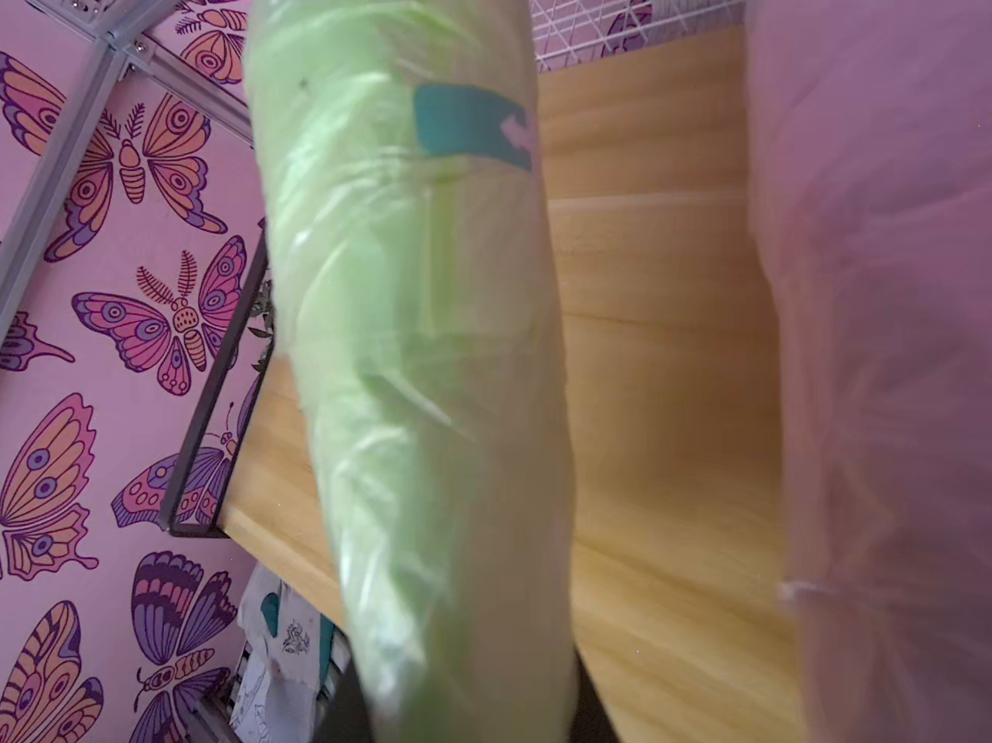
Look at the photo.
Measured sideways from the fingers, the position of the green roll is 0.4 inches to the left.
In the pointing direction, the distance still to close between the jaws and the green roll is 0.9 inches.
